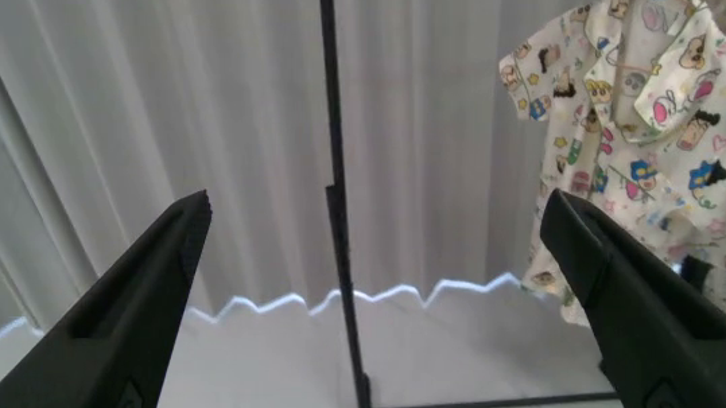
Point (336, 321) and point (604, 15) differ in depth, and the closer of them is point (604, 15).
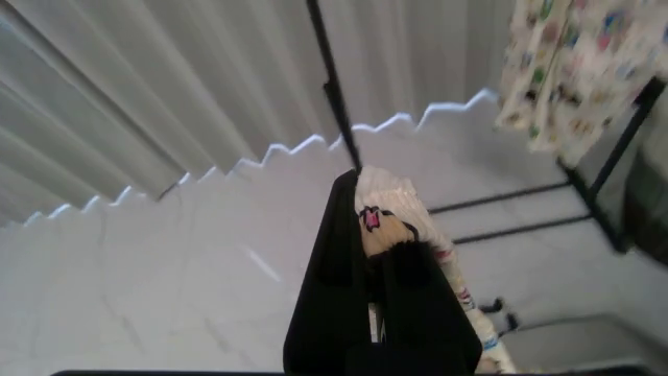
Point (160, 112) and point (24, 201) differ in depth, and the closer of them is point (160, 112).
